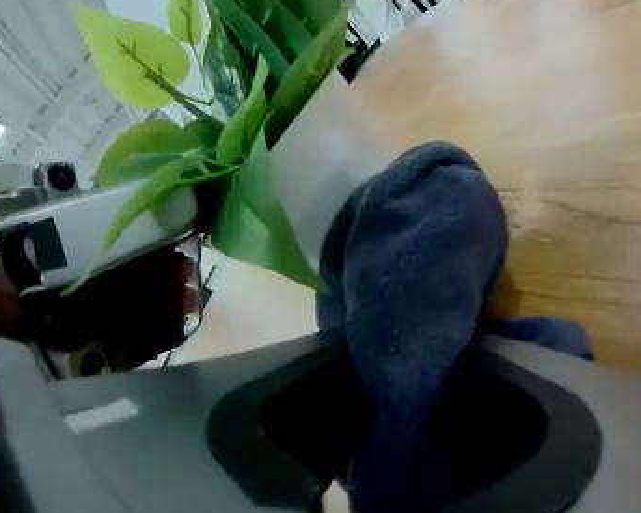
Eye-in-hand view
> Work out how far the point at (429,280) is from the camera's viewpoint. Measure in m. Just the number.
0.078
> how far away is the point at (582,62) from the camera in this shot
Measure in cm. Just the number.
9.4
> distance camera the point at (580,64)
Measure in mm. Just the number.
95
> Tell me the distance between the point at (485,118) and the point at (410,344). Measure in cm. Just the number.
17.0
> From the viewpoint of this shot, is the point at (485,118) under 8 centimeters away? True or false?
false
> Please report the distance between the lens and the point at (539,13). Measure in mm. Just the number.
147
